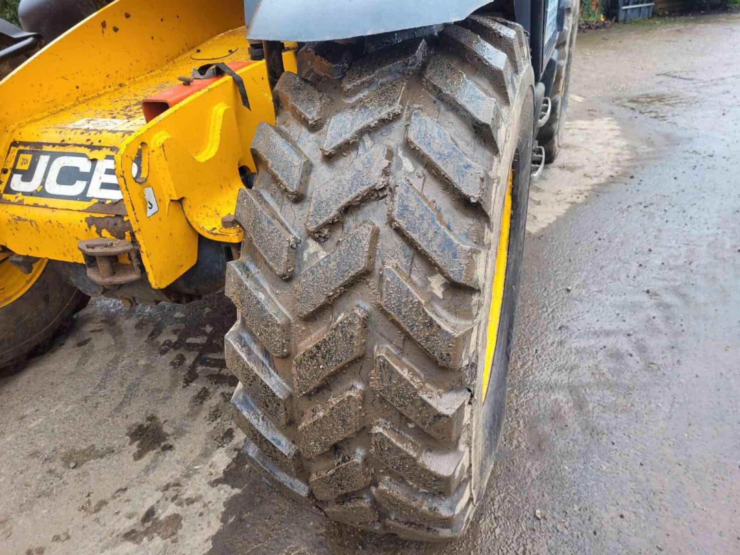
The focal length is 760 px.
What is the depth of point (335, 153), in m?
1.519
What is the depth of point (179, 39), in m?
2.566
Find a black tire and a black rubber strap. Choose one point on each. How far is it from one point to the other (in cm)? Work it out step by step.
Black tire: pixel (381, 274), depth ≈ 145.1 cm
Black rubber strap: pixel (221, 71), depth ≈ 202.7 cm
Offset across the image ≈ 68.5 cm
Depth offset = 202.7 − 145.1 = 57.6 cm
Straight-line distance = √(offset across the image² + depth offset²) = √(68.5² + 57.6²) = 89.5 cm
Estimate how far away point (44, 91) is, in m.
2.198
